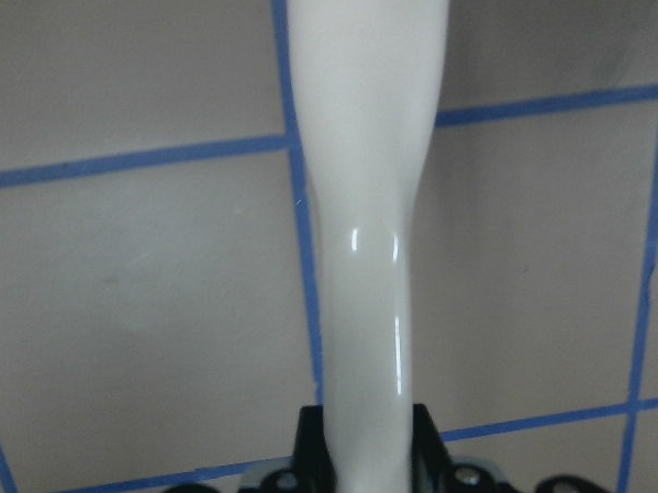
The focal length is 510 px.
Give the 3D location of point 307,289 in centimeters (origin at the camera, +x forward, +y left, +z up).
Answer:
(34.8, 1.5, -2.9)

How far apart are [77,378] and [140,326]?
0.060 meters

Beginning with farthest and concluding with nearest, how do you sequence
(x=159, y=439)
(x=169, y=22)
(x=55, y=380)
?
1. (x=159, y=439)
2. (x=55, y=380)
3. (x=169, y=22)

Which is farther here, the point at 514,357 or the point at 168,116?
the point at 514,357

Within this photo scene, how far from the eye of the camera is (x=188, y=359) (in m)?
0.356

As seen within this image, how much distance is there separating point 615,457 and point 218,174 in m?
0.393

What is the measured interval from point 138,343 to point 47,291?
0.220 feet

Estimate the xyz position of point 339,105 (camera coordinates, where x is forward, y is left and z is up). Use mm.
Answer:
(120, -3, 33)

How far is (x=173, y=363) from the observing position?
1.170ft

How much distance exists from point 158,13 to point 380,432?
0.262 m

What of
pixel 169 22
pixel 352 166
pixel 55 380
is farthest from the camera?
pixel 55 380

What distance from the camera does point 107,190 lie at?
315 millimetres

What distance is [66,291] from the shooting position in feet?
1.091

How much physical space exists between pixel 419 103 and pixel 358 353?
6.3cm

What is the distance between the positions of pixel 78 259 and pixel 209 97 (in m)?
0.135

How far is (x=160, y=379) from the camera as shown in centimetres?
35.9

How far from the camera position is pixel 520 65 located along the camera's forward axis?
31.4 cm

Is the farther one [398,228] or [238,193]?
[238,193]

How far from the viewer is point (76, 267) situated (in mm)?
328

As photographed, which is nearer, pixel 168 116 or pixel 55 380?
pixel 168 116

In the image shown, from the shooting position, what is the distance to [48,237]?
32.1 centimetres

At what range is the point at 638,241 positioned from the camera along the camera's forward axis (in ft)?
1.179

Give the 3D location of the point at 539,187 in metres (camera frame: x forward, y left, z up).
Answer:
(0.340, -0.141, 0.040)
